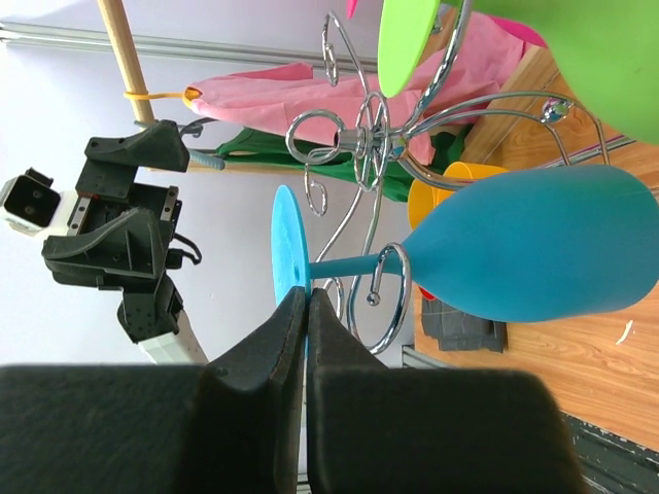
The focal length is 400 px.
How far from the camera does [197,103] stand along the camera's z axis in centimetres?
53.4

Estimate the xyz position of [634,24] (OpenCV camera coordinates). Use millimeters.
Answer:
(101, -72, 130)

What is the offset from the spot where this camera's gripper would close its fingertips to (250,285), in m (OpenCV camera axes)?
(-0.174, 0.079, 0.804)

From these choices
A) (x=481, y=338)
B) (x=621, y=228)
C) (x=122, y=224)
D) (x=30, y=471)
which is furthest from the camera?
(x=481, y=338)

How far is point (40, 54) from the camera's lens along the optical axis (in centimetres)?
89.5

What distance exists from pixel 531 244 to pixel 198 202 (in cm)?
88.2

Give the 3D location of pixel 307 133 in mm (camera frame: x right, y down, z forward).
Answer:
(-24, -141, 508)

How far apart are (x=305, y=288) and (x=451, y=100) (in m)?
0.52

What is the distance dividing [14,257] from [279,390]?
3.393 feet

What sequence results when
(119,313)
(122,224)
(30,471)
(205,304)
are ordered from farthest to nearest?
(205,304) → (119,313) → (122,224) → (30,471)

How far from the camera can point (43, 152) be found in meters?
0.88

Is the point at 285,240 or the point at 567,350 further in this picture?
the point at 567,350

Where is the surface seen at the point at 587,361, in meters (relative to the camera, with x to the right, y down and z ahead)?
(0.307, 0.138, 0.466)

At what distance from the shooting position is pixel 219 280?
0.94 metres

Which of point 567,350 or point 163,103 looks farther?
point 163,103

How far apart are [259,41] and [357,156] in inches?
33.99

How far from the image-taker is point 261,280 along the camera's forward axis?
0.96 m

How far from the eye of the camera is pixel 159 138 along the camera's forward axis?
1.216 ft

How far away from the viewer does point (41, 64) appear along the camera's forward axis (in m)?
0.89

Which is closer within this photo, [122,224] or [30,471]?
[30,471]

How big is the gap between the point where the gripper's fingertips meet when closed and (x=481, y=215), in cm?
7.7

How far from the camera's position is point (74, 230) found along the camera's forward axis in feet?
1.25

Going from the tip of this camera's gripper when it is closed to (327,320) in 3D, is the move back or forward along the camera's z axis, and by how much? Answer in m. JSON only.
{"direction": "back", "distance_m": 0.042}

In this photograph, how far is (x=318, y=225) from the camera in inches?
39.43

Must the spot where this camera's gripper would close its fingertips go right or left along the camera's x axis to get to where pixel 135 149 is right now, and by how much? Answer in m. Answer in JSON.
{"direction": "left", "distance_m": 0.180}

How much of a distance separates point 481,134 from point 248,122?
1.141 ft
